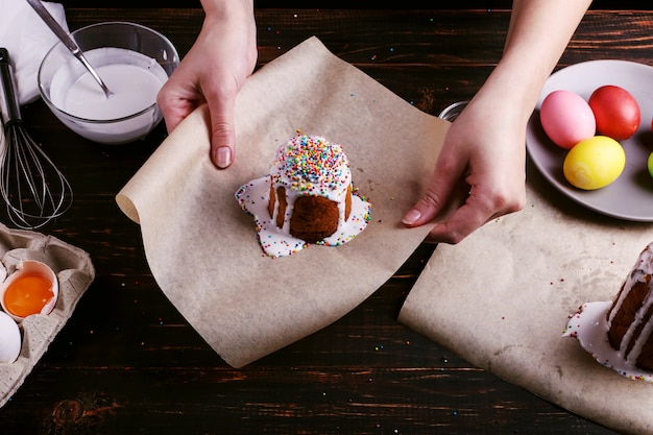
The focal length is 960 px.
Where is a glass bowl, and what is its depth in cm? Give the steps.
Location: (120, 73)
Opposite edges: (50, 109), (175, 50)
Size in the image = sqrt((175 - 50)**2 + (109 - 50)**2) = 138 px
True size ~ 13.2 cm
Distance from the camera = focal length * true size / size in the image = 960 * 13.2 / 138 = 91.8 cm
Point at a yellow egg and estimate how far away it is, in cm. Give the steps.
Location: (595, 163)
Opposite edges: (564, 176), (623, 149)
Size in the image = sqrt((623 - 564)**2 + (176 - 149)**2) = 65 px
True size ~ 5.9 cm
Distance from the camera = focal length * true size / size in the image = 960 * 5.9 / 65 = 87.1 cm
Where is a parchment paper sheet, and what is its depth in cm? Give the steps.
Location: (225, 235)
Opposite edges: (178, 307), (391, 94)
Size in the image = sqrt((391 - 178)**2 + (307 - 94)**2) = 301 px
True size ~ 26.7 cm
Distance from the camera = focal length * true size / size in the image = 960 * 26.7 / 301 = 85.2 cm
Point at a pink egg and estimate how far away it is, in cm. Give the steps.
Location: (566, 118)
Opposite edges: (547, 95), (584, 139)
Size in the image = sqrt((584 - 547)**2 + (139 - 95)**2) = 57 px
True size ~ 5.4 cm
Distance from the camera = focal length * true size / size in the image = 960 * 5.4 / 57 = 90.9 cm
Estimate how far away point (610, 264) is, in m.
0.885
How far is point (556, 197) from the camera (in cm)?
91.5
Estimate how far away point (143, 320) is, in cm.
84.1
